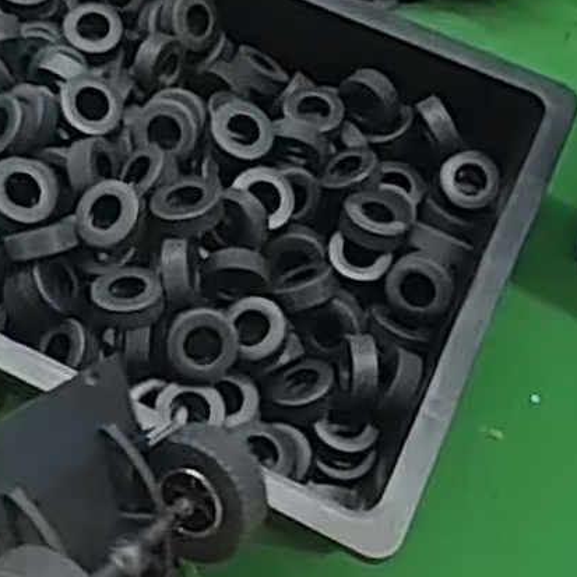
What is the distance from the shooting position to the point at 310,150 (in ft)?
2.016

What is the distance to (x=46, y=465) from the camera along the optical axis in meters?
0.253

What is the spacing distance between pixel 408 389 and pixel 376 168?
14.5 centimetres

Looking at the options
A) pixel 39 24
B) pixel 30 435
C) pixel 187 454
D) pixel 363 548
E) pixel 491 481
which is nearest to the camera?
pixel 30 435

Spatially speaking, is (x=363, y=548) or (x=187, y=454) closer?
(x=187, y=454)

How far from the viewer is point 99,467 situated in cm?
27.4

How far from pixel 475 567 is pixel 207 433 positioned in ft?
1.080

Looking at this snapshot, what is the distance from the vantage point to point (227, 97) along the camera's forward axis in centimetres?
61.8

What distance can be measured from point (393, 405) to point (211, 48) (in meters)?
0.268

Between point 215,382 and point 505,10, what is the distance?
0.400m

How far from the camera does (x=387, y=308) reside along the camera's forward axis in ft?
1.910

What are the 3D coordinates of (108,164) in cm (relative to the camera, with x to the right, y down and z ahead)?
(-10.2, -7.0, 57.2)

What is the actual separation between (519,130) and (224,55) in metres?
0.192

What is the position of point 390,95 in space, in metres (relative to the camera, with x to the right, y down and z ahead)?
(0.062, -0.118, 0.630)

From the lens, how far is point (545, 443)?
60.2 cm

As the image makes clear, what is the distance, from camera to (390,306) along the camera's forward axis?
58.1cm

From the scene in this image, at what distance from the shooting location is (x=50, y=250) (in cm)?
52.7

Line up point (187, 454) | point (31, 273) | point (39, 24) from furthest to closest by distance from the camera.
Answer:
point (39, 24), point (31, 273), point (187, 454)

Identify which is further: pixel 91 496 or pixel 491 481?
pixel 491 481

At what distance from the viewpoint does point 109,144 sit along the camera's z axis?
22.49 inches

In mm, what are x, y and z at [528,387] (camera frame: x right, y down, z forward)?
(141, 59, 610)

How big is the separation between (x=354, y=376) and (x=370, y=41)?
237mm

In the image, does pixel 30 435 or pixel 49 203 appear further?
pixel 49 203
